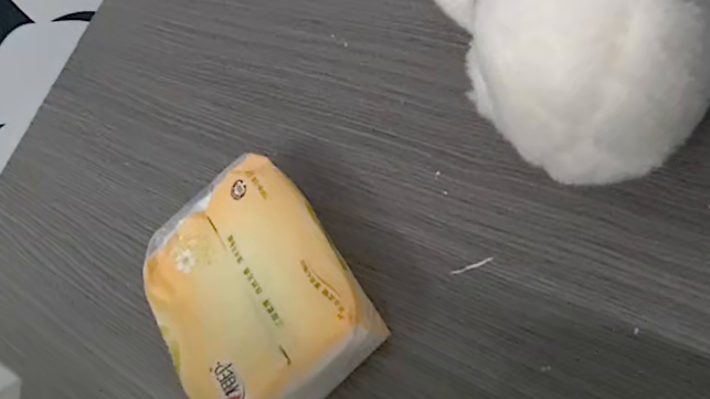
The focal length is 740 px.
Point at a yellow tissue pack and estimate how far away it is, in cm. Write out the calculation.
Location: (267, 318)
Edges: (170, 355), (336, 249)
Apparent span = sqrt((336 - 170)**2 + (355 - 249)**2) = 197 px
Physical span ~ 10.7 cm
Depth = focal length * physical span / apparent span = 740 * 10.7 / 197 = 40.2 cm
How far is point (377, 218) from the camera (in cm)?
42.7
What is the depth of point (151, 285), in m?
0.433
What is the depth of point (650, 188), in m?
0.355
